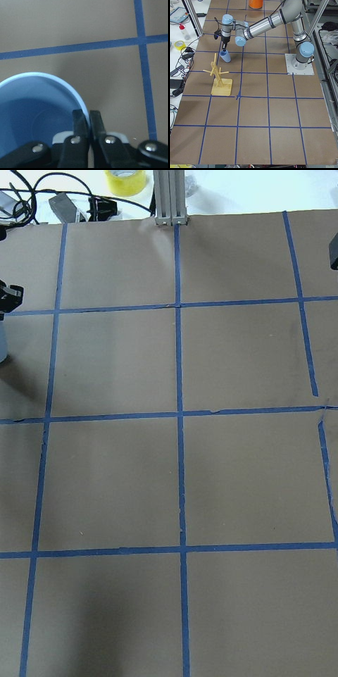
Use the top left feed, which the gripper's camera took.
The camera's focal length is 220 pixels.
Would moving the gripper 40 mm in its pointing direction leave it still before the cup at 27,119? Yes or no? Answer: yes
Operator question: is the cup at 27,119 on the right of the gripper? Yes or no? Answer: no
